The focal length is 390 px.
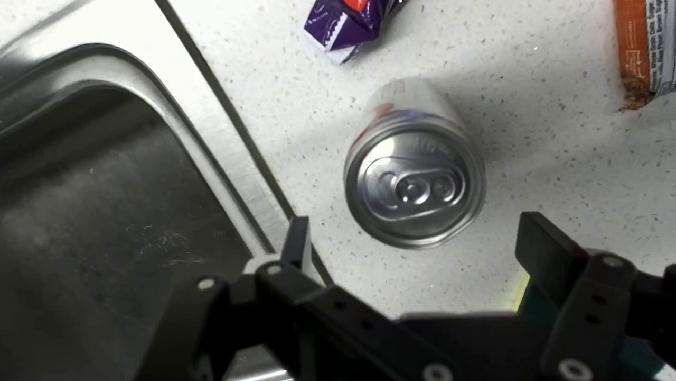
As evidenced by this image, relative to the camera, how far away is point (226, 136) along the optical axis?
0.260m

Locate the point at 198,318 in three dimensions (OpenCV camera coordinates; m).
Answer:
(-0.035, 0.031, 0.095)

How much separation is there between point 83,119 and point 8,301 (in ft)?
0.718

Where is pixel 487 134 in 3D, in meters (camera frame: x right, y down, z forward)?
(0.091, -0.035, 0.239)

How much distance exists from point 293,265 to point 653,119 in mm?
230

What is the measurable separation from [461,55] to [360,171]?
0.120 meters

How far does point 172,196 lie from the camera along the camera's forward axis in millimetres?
289

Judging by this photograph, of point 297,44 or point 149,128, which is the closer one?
point 297,44

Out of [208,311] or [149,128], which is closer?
[208,311]

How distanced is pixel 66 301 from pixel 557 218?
409mm

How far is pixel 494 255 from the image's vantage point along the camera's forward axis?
27.1 centimetres

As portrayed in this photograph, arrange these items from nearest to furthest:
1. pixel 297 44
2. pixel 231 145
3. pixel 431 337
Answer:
pixel 431 337 < pixel 297 44 < pixel 231 145

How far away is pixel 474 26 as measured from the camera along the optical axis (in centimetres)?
21.8

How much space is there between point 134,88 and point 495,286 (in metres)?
0.282

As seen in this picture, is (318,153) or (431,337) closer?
(431,337)

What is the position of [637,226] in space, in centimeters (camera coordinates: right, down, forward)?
(19.1, 2.3, 25.0)

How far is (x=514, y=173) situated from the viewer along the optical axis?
247 millimetres

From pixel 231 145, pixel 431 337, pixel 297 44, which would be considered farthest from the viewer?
pixel 231 145

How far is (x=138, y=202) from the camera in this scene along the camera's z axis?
0.972ft

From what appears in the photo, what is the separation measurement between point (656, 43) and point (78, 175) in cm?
37.1

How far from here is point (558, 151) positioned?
238mm

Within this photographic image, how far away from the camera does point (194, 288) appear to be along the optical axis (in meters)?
0.106

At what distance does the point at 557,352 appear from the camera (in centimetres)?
7.5
